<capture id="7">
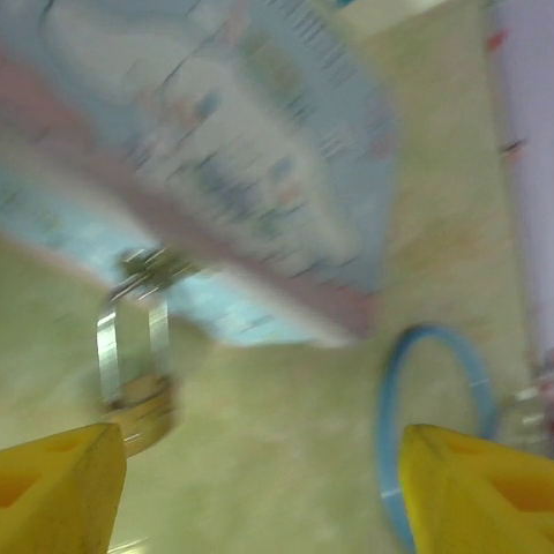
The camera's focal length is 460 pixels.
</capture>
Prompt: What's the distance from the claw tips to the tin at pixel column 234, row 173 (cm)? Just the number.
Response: 8.1

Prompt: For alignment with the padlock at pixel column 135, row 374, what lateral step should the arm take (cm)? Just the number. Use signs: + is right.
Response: -5.4

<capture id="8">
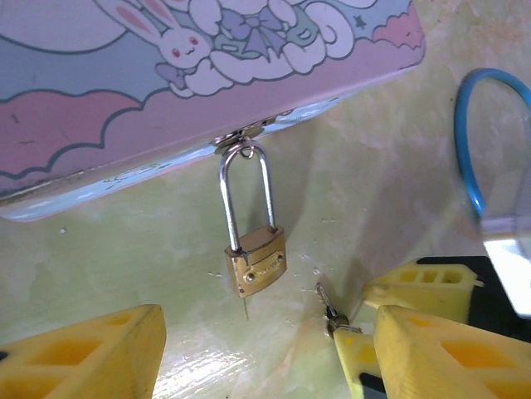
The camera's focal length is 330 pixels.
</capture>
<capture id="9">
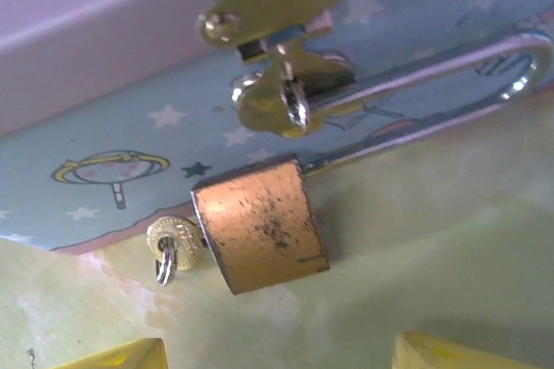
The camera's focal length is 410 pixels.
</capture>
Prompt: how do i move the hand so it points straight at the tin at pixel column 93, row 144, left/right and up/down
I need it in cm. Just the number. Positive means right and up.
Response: -3.4, +5.0

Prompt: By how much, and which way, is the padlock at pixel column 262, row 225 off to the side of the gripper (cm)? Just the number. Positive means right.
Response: -0.4

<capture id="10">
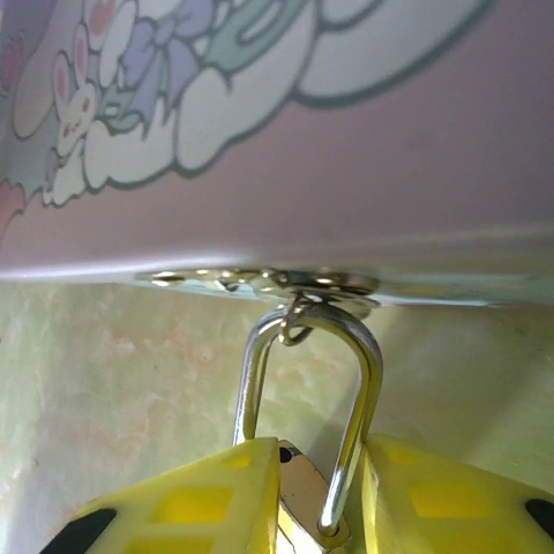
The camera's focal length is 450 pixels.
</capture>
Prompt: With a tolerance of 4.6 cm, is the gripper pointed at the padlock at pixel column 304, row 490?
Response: yes

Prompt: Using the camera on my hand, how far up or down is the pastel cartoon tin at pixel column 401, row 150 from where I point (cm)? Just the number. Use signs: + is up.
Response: +6.7

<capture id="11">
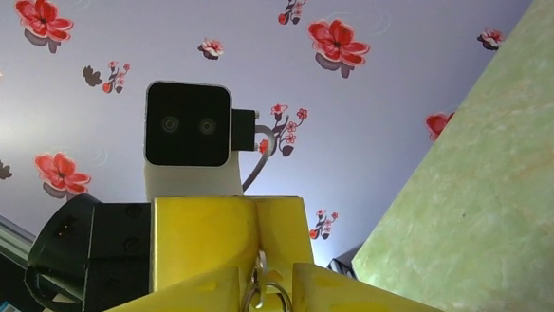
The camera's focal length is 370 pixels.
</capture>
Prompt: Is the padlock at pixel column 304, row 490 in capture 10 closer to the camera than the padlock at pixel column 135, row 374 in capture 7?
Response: yes

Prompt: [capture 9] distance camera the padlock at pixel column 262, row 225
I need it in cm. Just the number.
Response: 9.4

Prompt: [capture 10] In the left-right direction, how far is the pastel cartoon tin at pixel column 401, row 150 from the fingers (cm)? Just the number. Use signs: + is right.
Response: +0.4

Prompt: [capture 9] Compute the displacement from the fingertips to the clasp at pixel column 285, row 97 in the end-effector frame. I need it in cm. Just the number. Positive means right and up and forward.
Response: +0.1, +5.8, +0.4

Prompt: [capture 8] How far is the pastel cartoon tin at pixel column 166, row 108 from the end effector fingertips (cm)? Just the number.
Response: 6.0

